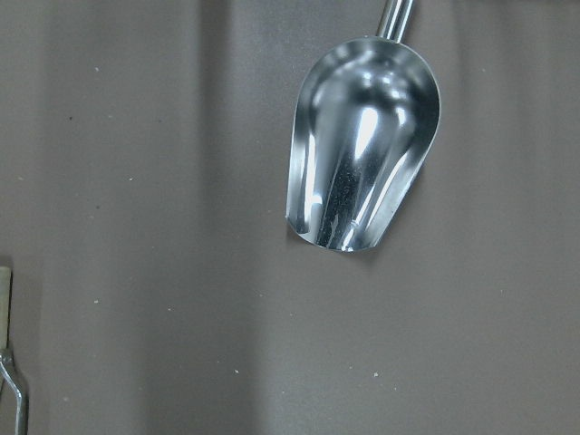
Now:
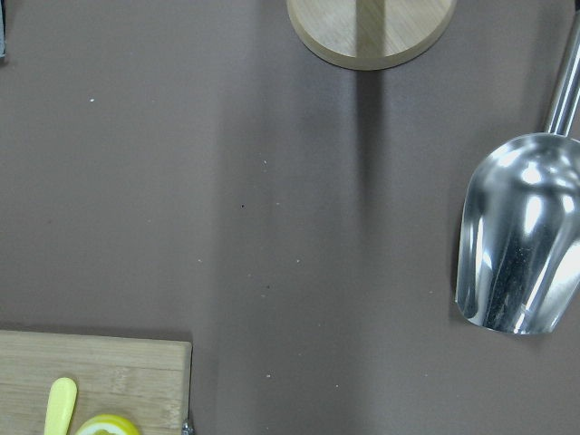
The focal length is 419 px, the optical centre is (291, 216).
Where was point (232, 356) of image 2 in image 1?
[57, 282]
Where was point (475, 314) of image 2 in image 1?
[307, 232]
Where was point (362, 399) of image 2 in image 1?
[194, 322]
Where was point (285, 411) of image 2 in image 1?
[113, 337]
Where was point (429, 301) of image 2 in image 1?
[267, 221]
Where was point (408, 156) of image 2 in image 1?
[253, 67]
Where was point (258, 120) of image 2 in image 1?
[90, 20]
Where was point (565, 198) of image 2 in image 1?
[397, 110]
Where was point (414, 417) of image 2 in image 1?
[247, 338]
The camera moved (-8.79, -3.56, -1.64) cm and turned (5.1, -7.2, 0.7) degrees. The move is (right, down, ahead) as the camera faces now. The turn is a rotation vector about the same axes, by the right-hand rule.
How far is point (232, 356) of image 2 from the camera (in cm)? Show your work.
Match in image 1: (57, 282)
Lens distortion: small
Without the rotation = (57, 282) rotated by (-5.1, 7.2, -0.7) degrees = (119, 318)
Shift in x = 119 - 232 = -113 px
Pixels from centre = 119 - 291 = -172 px
Depth = (focal length * move right - pixels from centre * move ahead) / shift = (419 * (-8.79) - (-172) * (-1.64)) / (-113) = (-3683.01 - 282.08) / (-113) = -3965.09 / (-113) = 35.1 cm
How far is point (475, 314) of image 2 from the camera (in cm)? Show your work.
Match in image 1: (307, 232)
Lens distortion: small
Without the rotation = (307, 232) rotated by (-5.1, 7.2, -0.7) degrees = (361, 270)
Shift in x = 361 - 475 = -114 px
Pixels from centre = 361 - 291 = 70 px
Depth = (focal length * move right - pixels from centre * move ahead) / shift = (419 * (-8.79) - 70 * (-1.64)) / (-114) = (-3683.01 - (-114.8)) / (-114) = -3568.21 / (-114) = 31.3 cm
